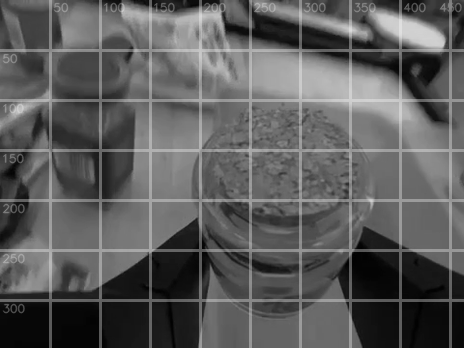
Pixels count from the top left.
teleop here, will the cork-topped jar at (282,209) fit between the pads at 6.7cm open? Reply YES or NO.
YES.

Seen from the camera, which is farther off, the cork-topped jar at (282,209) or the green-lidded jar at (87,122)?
green-lidded jar

